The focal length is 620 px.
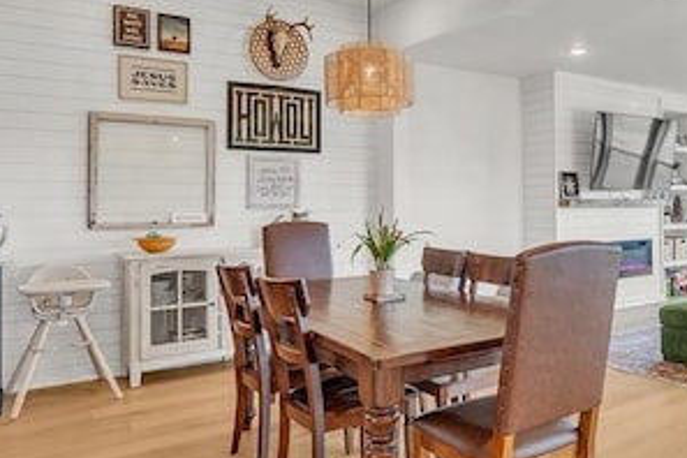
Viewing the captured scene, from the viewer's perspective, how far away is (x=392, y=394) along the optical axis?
2039 millimetres

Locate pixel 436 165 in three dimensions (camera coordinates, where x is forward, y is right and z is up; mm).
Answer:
(5934, 938, 627)

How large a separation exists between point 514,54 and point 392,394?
4246 mm

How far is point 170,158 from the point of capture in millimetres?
4942

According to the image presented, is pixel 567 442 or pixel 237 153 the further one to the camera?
pixel 237 153

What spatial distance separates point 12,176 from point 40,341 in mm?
1137

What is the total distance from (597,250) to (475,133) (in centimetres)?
453

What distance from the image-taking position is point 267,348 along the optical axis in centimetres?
277

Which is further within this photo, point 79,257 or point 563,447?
point 79,257

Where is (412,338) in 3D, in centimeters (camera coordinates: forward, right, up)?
(221, 26, -39)

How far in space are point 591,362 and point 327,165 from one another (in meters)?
3.79

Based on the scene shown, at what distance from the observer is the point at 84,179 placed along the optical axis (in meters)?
4.72

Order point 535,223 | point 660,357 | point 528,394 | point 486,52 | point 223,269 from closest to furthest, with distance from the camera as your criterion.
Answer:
point 528,394 → point 223,269 → point 660,357 → point 486,52 → point 535,223

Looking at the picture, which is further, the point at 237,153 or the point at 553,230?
the point at 553,230

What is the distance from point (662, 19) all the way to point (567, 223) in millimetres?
2573

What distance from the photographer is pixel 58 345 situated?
4.69 metres

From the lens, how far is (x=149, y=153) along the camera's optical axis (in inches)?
192

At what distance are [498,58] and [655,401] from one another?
3.39 m

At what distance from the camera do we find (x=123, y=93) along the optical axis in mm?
4779

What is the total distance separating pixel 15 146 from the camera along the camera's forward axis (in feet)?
14.9

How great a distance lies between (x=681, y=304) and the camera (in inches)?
171

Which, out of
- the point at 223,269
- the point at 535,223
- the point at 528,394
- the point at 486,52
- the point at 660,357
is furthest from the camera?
the point at 535,223

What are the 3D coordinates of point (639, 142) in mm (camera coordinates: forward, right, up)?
(6648, 3466, 1012)
